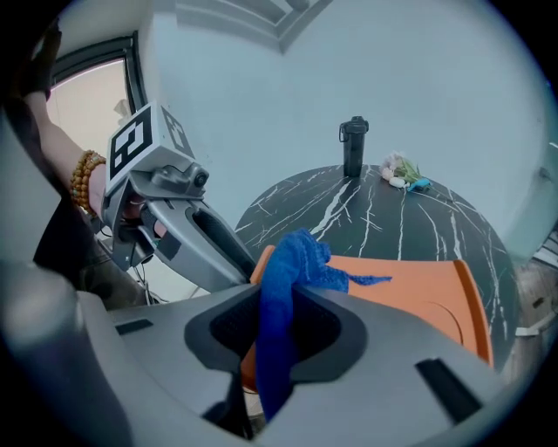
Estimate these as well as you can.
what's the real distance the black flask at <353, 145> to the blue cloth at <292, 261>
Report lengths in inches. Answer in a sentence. The distance separating the black flask at <353, 145> and the blue cloth at <292, 261> is roughly 19.0 inches.
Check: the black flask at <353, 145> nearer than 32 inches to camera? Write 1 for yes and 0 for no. 1
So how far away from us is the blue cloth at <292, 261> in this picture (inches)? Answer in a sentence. The blue cloth at <292, 261> sits 4.4 inches from the camera.
